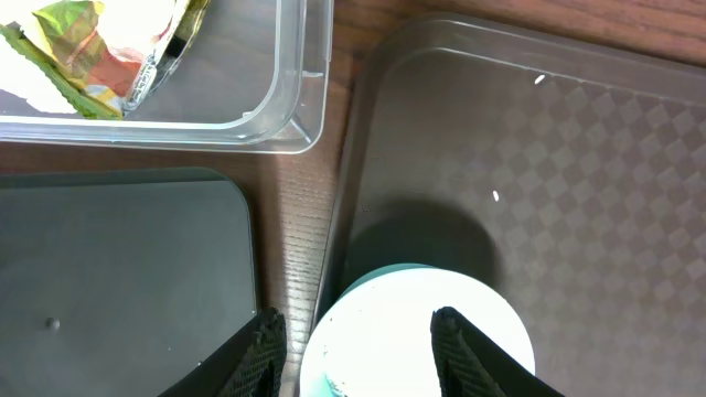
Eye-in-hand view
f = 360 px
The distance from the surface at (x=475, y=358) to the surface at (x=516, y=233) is 17.6 centimeters.
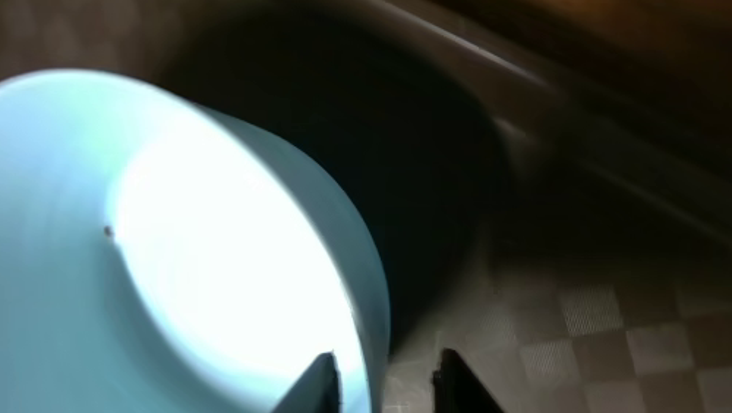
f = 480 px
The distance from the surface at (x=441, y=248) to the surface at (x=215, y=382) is 8.3 centimeters.
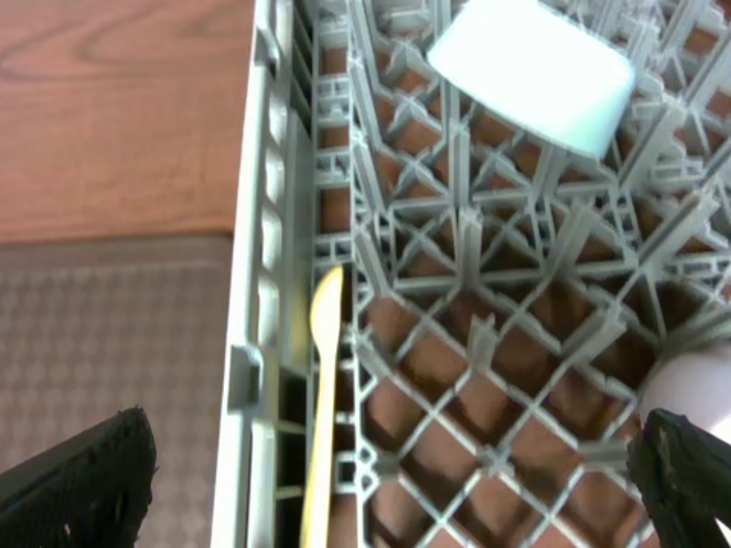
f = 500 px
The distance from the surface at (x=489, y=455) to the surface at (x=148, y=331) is 23.2 centimeters.
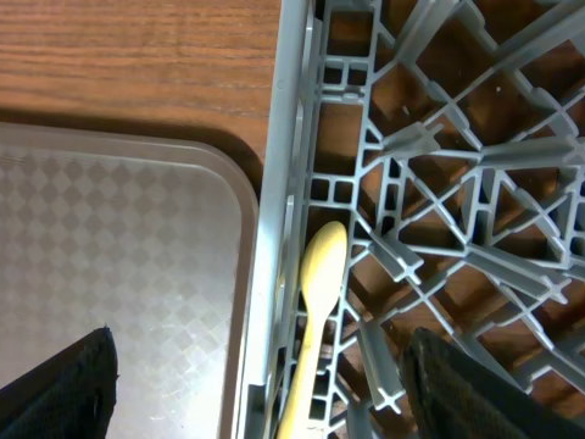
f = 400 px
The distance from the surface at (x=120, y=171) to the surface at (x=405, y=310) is 19.9 centimeters.
